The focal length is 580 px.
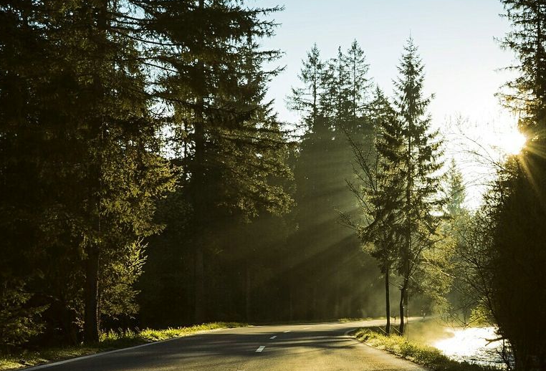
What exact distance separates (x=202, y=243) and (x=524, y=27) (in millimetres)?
20837

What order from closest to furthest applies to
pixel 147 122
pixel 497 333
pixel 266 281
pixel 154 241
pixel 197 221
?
pixel 497 333 → pixel 147 122 → pixel 197 221 → pixel 154 241 → pixel 266 281

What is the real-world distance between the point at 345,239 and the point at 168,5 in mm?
47808

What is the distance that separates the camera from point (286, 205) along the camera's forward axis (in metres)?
35.4

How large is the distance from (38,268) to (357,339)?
11.2 metres

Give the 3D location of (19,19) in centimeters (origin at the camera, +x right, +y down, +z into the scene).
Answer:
(-537, -351, 1216)

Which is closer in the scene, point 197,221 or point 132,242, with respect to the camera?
point 132,242

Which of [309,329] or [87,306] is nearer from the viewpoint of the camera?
[87,306]

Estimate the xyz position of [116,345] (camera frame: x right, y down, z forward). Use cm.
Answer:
(-433, 443, 1557)

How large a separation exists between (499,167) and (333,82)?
54.5m

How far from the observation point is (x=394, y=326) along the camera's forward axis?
32.0 metres

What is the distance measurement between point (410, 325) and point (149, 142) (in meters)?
29.7

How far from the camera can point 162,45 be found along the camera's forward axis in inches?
628

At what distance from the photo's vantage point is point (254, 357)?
11580 mm

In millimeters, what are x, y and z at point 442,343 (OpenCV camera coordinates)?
(8308, 7816, 29037)

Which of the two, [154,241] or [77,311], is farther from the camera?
[154,241]

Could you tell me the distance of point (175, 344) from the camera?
611 inches

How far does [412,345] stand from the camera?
15162 mm

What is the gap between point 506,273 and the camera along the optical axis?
11741mm

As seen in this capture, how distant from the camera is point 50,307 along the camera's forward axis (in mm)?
19883

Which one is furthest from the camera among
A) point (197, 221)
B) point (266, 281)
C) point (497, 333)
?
point (266, 281)

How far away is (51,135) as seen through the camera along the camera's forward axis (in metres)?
14.0

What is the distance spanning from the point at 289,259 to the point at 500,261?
46303mm
